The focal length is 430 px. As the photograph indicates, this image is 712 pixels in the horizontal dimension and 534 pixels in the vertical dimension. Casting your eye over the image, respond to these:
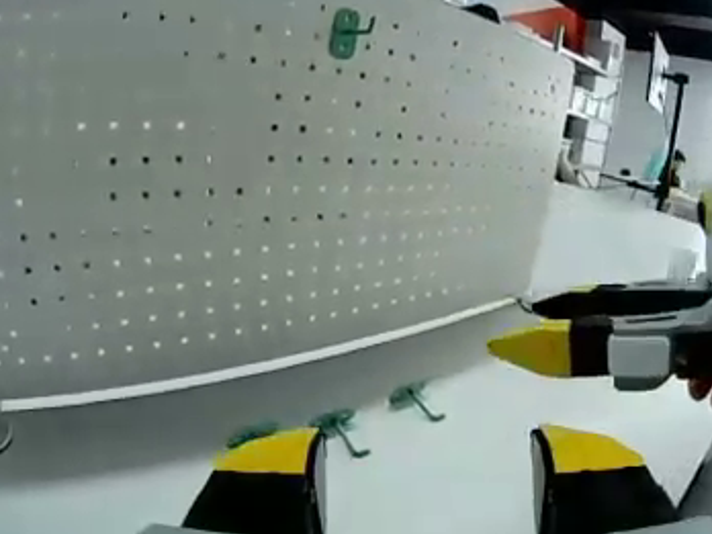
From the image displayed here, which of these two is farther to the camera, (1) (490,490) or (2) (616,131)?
(2) (616,131)

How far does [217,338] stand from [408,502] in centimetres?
21.2

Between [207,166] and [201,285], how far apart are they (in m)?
0.098

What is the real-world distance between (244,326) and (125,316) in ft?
0.364

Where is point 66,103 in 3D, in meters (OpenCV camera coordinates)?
(-0.207, -0.105, 0.236)

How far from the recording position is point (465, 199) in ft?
1.582

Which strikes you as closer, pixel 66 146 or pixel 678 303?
pixel 678 303

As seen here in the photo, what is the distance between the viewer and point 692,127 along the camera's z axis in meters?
3.943

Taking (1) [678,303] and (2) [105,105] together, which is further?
(2) [105,105]

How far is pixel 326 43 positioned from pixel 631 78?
5.563 meters

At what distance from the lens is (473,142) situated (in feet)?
1.497

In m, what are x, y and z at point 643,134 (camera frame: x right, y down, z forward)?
(3.361, -1.546, 4.129)

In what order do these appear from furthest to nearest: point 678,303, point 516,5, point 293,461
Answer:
point 516,5 > point 678,303 > point 293,461

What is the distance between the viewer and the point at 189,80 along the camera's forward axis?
27.9 cm

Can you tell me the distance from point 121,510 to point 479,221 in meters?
0.478

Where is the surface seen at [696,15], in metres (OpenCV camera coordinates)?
(3.734, -2.811, 3.113)

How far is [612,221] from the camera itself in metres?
1.263

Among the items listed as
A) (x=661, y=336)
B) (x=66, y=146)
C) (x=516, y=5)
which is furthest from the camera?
(x=516, y=5)

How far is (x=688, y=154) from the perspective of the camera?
13.234 feet

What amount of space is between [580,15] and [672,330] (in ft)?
17.878

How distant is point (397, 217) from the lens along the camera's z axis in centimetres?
43.8

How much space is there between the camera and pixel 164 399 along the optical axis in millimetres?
352

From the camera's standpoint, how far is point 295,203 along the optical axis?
1.208 feet
